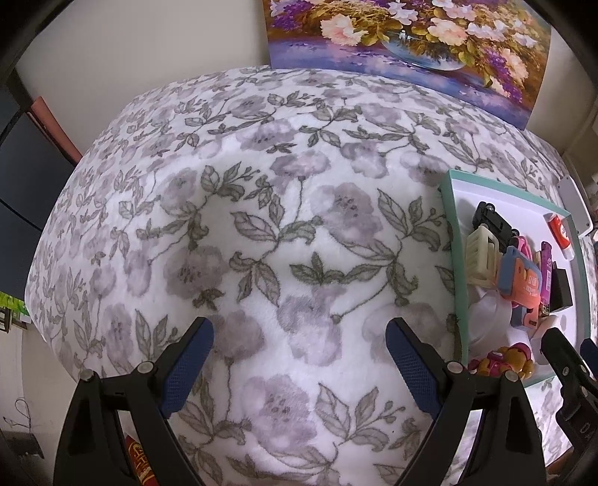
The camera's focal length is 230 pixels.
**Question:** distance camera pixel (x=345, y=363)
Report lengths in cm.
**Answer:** approximately 17.0 cm

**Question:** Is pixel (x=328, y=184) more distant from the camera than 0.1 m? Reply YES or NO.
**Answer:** YES

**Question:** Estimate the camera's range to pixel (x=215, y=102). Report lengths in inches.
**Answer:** approximately 13.1 in

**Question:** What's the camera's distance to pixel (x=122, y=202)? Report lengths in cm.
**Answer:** approximately 26.5 cm

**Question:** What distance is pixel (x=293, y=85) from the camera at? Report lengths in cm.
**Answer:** approximately 32.3 cm

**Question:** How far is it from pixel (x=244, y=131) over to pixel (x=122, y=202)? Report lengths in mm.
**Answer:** approximately 212 mm

